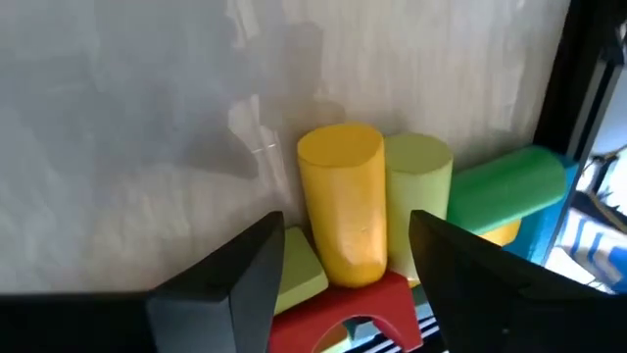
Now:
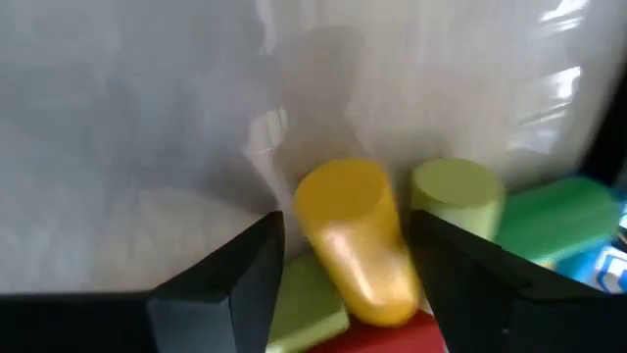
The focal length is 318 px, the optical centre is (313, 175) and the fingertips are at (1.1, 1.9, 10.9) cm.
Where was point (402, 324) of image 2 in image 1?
[373, 282]
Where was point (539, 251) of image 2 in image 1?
[498, 215]
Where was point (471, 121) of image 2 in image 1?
[424, 99]
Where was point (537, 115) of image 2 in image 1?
[487, 92]
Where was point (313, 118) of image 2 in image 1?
[285, 101]
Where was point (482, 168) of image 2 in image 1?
[438, 140]
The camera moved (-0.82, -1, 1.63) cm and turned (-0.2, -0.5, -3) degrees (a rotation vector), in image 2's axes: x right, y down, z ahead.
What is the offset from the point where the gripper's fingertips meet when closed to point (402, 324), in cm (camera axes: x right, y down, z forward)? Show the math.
Match in image 1: (373, 282)
Lens distortion: small
Corrected for the turn = (373, 282) rotated by (0.2, 0.5, 3) degrees = (370, 284)
Shift in y = 284 − 324 = -40 px
Pixels from centre = 284 − 175 = 109 px
Depth = (focal length × move down − pixels from centre × move ahead) / shift = (318 × (-1) − 109 × 1.63) / (-40) = (-318 − 177.67) / (-40) = -495.67 / (-40) = 12.4 cm
Right of the camera = (x − centre x) × depth / focal length = (402 − 313) × 12.4 / 318 = 3.5 cm
Down from the camera = (y − centre y) × depth / focal length = (324 − 175) × 12.4 / 318 = 5.8 cm
From the fingertips = (right, down, depth) − fingertips = (3.5, 5.8, 12.4) − (1.1, 1.9, 10.9) = (2.4, 3.9, 1.5) cm
Would closing now pinch that exact spot? no
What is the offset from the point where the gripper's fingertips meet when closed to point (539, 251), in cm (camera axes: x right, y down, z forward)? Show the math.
Match in image 1: (498, 215)
Lens distortion: small
Corrected for the turn = (498, 215) rotated by (0.2, 0.5, 3) degrees = (499, 224)
Shift in x = 499 − 539 = -40 px
Pixels from centre = 499 − 313 = 186 px
Depth = (focal length × move right − pixels from centre × move ahead) / shift = (318 × (-0.82) − 186 × 1.63) / (-40) = (-260.76 − 303.18) / (-40) = -563.94 / (-40) = 14.1 cm
Right of the camera = (x − centre x) × depth / focal length = (539 − 313) × 14.1 / 318 = 10.0 cm
Down from the camera = (y − centre y) × depth / focal length = (251 − 175) × 14.1 / 318 = 3.4 cm
From the fingertips = (right, down, depth) − fingertips = (10.0, 3.4, 14.1) − (1.1, 1.9, 10.9) = (8.9, 1.5, 3.2) cm
Would closing now pinch that exact spot? no
